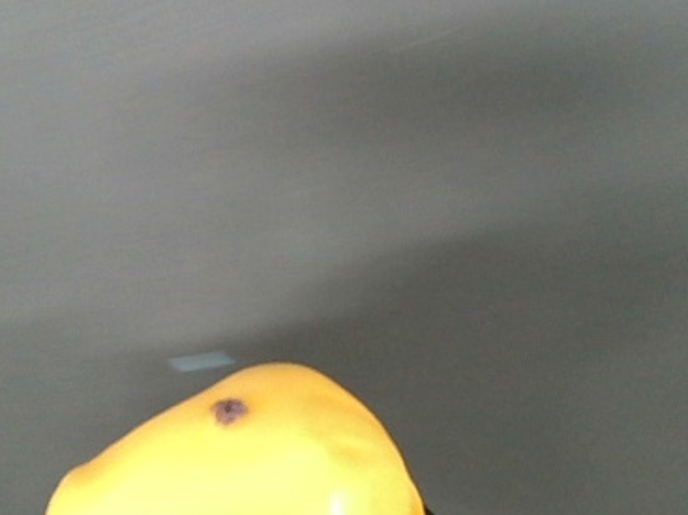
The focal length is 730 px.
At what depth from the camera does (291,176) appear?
7.81 inches

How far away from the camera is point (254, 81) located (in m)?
0.19

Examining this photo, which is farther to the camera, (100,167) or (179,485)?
(100,167)

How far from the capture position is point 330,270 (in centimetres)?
20.8

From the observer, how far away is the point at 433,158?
19.9 centimetres

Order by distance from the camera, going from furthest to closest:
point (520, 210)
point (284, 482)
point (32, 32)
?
point (520, 210), point (32, 32), point (284, 482)

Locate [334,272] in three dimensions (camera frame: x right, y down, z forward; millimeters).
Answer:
(-3, 4, 208)

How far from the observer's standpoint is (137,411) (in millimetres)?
220

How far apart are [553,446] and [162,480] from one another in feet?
0.52

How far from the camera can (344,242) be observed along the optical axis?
20.6 cm

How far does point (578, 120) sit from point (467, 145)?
0.03 meters

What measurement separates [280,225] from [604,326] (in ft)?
0.33

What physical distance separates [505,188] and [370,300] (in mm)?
50

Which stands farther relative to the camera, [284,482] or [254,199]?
[254,199]

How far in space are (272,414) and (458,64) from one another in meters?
0.12

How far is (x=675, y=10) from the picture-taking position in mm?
190

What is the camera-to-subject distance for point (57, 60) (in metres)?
0.18

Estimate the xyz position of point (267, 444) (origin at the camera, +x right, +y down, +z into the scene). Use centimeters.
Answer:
(-1.1, 2.7, 10.7)

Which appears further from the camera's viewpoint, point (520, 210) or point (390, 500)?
point (520, 210)

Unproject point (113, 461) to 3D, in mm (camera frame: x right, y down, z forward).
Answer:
(-36, 32, 111)

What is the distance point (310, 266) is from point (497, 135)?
63 mm

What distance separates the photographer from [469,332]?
0.712ft

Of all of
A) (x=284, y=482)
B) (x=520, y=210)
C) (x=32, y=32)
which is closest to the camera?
(x=284, y=482)
